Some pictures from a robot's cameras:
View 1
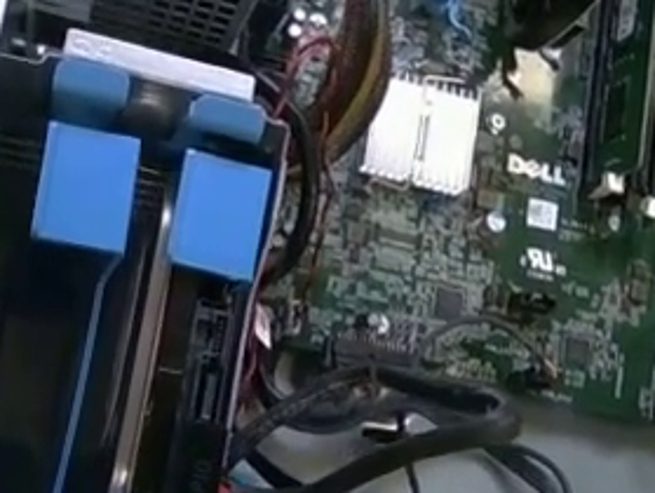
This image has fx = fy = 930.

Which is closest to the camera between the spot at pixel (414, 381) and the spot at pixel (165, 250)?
the spot at pixel (165, 250)

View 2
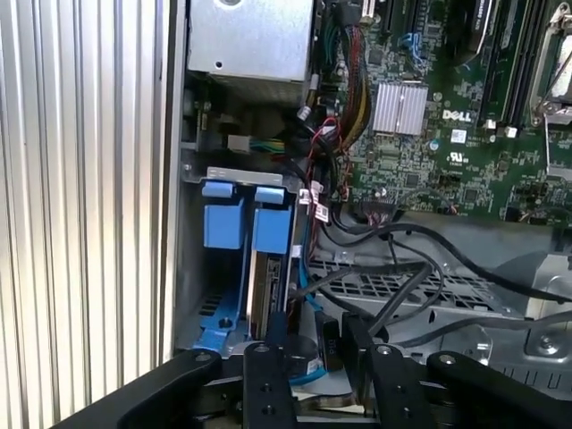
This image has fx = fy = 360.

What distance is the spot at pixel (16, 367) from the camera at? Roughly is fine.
404 millimetres

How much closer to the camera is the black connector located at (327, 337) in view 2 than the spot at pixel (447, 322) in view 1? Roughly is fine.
219 millimetres

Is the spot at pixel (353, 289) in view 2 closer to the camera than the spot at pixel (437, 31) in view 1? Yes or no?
yes

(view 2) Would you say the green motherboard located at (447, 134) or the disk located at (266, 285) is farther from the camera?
the green motherboard

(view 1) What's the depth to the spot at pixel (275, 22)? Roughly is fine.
366 millimetres

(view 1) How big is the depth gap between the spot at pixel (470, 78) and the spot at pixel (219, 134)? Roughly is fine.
185 millimetres

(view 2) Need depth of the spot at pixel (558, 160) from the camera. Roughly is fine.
325 millimetres

